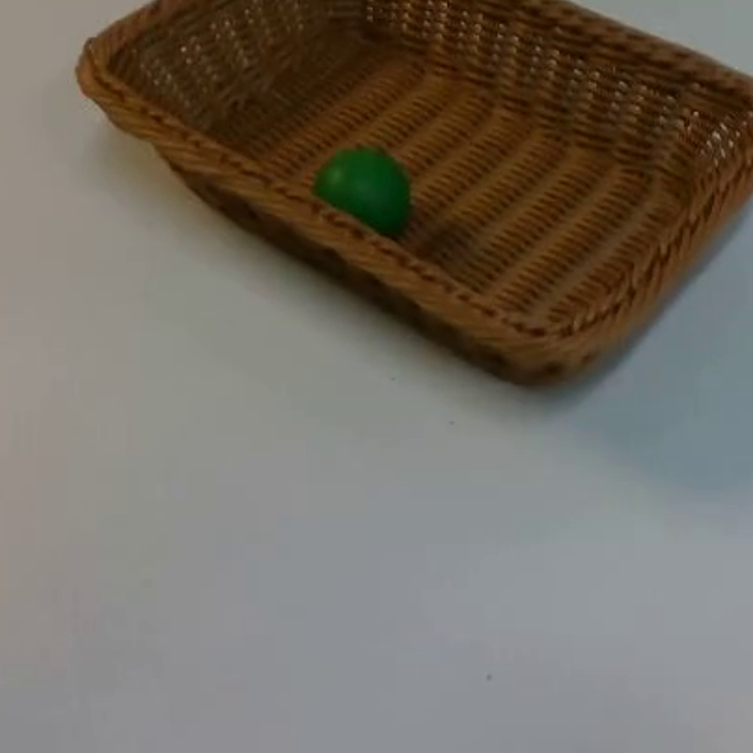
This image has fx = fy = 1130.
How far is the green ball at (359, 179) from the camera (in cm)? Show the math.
True size ≈ 4.2 cm
Opposite edges: (329, 161), (409, 208)
Apparent size = √((409 − 329)² + (208 − 161)²) = 93 px
Depth = focal length × true size / apparent size = 1130 × 4.2 / 93 = 51.0 cm
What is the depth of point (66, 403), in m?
0.485
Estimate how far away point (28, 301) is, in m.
0.523
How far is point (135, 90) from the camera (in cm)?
55.5
